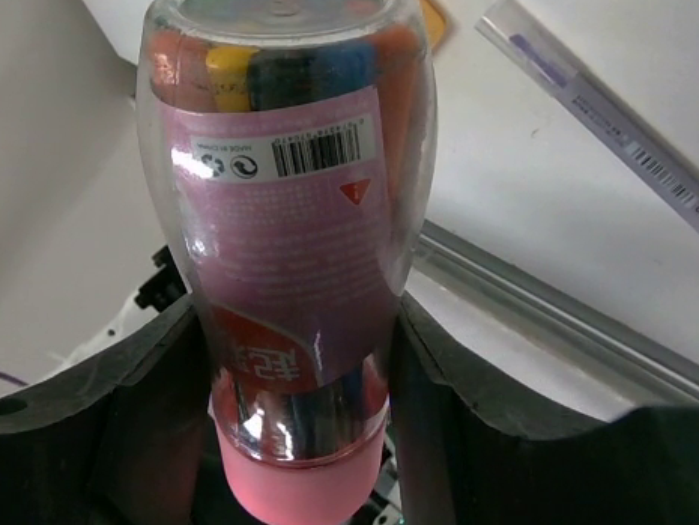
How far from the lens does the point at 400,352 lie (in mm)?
116

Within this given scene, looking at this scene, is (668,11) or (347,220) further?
(668,11)

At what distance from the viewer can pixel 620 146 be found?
0.20 m

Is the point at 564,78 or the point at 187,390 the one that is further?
the point at 564,78

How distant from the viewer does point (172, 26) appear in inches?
3.33

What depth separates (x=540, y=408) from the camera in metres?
0.08

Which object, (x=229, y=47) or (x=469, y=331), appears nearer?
(x=229, y=47)

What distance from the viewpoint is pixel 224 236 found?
0.306 feet

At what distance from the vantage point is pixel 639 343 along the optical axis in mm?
304

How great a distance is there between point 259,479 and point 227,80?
3.58 inches

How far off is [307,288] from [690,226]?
0.18m

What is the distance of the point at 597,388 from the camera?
0.36 meters

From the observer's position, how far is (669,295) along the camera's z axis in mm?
258

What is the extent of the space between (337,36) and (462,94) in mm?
190

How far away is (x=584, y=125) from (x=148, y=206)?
72.6 cm

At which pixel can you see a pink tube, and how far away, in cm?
[281, 166], 8.4 cm

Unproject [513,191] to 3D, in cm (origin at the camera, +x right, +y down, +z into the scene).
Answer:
(7.9, -3.4, 28.6)

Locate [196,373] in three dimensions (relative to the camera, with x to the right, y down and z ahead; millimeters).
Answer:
(-31, 22, 120)
